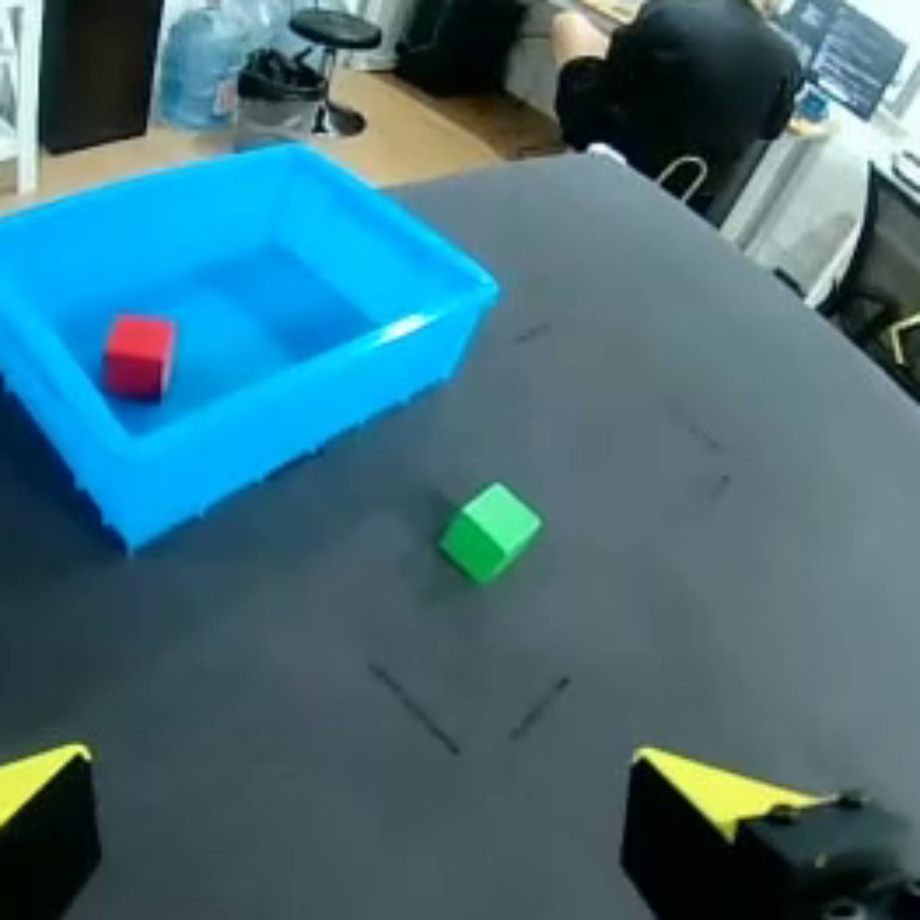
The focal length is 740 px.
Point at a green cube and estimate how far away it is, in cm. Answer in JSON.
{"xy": [491, 529], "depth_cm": 32.1}
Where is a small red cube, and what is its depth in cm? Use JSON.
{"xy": [134, 369], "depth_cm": 33.5}
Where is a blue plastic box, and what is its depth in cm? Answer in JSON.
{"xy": [313, 299], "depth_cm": 43.6}
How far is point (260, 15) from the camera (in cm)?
191.6
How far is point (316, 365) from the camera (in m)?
0.296
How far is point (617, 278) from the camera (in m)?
0.570
